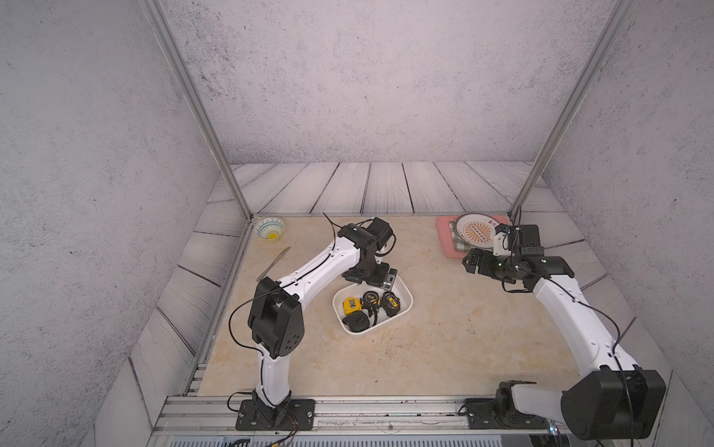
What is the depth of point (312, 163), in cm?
108.7
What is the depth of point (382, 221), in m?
0.712
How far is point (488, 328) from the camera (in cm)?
91.1
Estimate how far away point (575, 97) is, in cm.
87.2
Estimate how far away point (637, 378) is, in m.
0.414
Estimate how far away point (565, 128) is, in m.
0.946
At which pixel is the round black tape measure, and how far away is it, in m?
(371, 300), 0.930 m
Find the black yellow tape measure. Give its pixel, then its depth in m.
(391, 304), 0.918 m
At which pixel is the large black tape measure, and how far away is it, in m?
(358, 321), 0.879 m
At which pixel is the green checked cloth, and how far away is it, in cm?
(459, 246), 110.6 cm
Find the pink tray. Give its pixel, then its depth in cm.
(444, 236), 115.3 cm
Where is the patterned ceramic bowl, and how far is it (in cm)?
(268, 228), 116.4 cm
